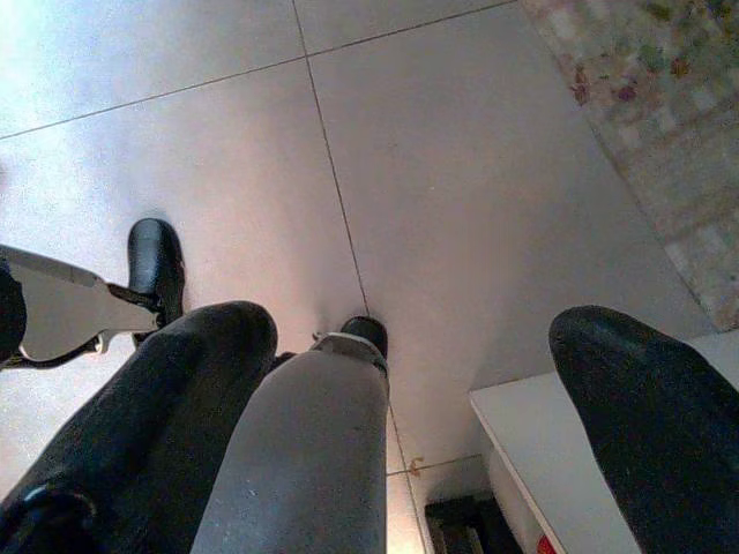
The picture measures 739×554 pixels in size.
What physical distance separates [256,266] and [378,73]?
294mm

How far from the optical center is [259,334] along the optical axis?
0.334 feet

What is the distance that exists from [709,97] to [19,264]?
75.0 cm

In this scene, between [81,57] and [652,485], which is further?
[81,57]

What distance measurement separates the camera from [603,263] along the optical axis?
1.969 feet

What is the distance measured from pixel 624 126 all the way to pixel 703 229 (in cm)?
16.6

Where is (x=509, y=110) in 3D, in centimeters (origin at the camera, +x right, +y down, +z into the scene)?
(17.9, -20.9, 59.7)

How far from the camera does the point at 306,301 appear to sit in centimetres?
61.1

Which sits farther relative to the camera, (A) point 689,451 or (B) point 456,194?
(B) point 456,194

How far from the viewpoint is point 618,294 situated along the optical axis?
0.601 meters

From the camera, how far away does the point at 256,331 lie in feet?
0.329

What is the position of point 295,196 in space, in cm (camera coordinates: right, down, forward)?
(-9.7, -9.9, 60.6)

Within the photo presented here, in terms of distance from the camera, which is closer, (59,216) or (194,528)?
(194,528)

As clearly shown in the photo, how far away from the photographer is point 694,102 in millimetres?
588

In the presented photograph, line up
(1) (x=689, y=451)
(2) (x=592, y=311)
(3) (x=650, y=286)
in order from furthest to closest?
(3) (x=650, y=286)
(2) (x=592, y=311)
(1) (x=689, y=451)

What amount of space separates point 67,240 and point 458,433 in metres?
0.578

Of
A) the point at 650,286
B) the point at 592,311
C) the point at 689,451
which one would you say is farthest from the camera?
the point at 650,286

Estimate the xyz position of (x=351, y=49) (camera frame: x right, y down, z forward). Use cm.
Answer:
(-2.4, -28.8, 59.8)

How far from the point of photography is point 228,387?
3.21 inches

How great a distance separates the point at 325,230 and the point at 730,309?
20.75 inches

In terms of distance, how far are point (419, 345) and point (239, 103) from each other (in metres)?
0.393

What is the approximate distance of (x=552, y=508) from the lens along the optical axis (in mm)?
312

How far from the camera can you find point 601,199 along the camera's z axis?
0.598m
